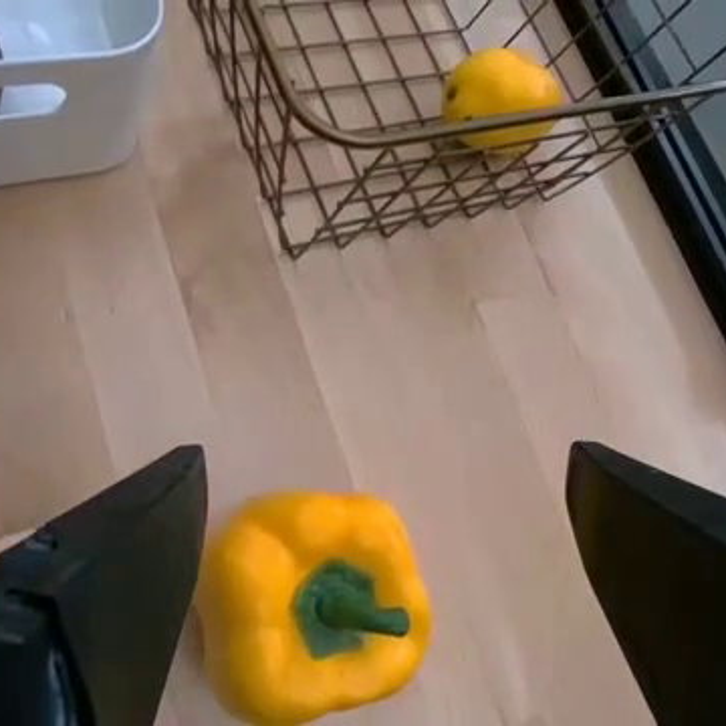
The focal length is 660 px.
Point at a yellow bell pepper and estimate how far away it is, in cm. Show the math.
Location: (311, 603)
Opposite edges: (202, 621), (421, 588)
Apparent size = √((421 - 202)² + (621 - 588)²) = 221 px
Physical size ≈ 6.9 cm
Distance = focal length × physical size / apparent size = 660 × 6.9 / 221 = 20.6 cm
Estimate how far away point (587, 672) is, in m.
0.287
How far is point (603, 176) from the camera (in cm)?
38.6
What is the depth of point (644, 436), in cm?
33.4
